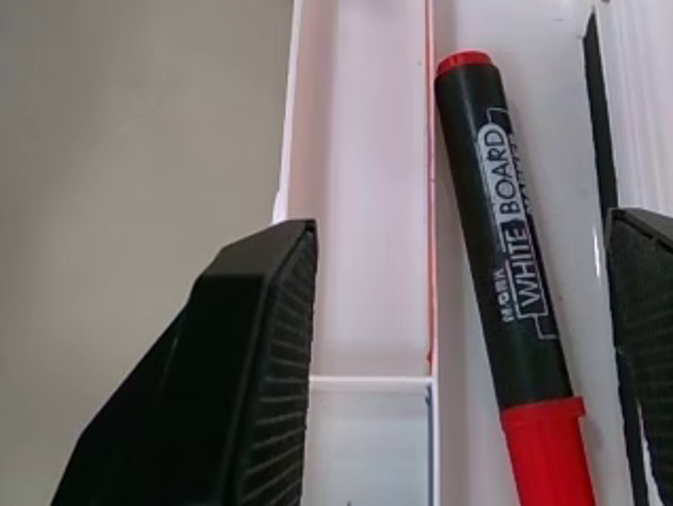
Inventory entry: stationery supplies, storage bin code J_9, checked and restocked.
**Question:** What is the depth value of the spot at (68,255)?
**Answer:** 8.8 in.

**Question:** Estimate how far from the lens the red marker at (517,295) is.
**Answer:** 7.8 in.

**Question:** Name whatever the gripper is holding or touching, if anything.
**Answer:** Nothing visible

**Question:** How far is the spot at (373,210) from me, looking through this camera?
**Answer:** 8.7 in.

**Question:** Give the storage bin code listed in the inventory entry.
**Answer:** The storage bin code is J_9.

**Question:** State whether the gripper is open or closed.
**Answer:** Open

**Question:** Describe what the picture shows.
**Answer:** A black whiteboard marker with a red cap lies in a white compartmented tray, with two black gripper fingers at the sides of the view.

